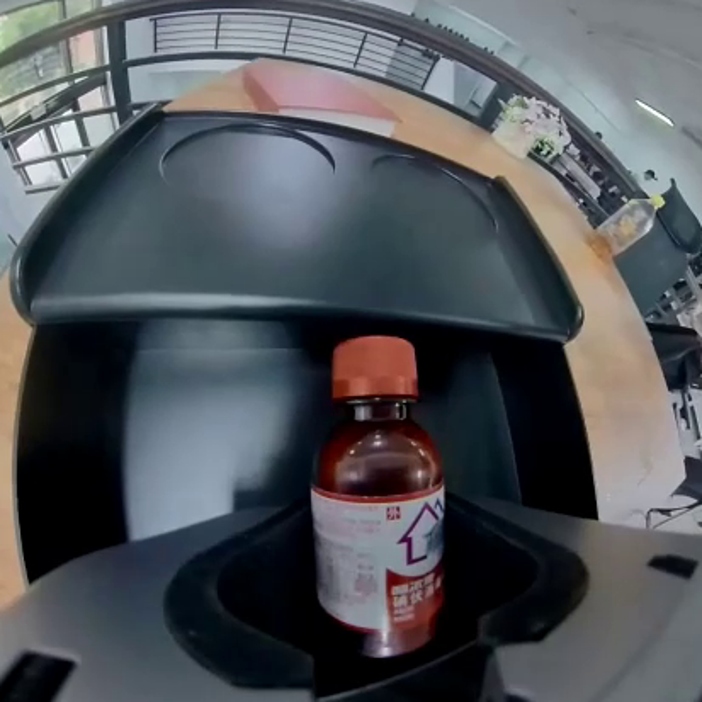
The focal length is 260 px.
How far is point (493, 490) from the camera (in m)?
0.14
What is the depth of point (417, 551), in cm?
7.0
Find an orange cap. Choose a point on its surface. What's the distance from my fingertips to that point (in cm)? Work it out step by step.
Where the fingertips would meet: pixel (386, 482), depth ≈ 11.0 cm
Orange cap: pixel (376, 362), depth ≈ 8.0 cm
Forward = object depth - fingertip depth = 8.0 - 11.0 = -3.0 cm
Right of the fingertips ≈ -0.6 cm
Down from the fingertips ≈ -5.4 cm
Straight-line distance = sqrt(forward^2 + right^2 + down^2) = sqrt((-3.0)^2 + (-0.6)^2 + (-5.4)^2) = 6.2 cm
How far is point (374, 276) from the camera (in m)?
0.10
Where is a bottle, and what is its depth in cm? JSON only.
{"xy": [376, 493], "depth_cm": 7.2}
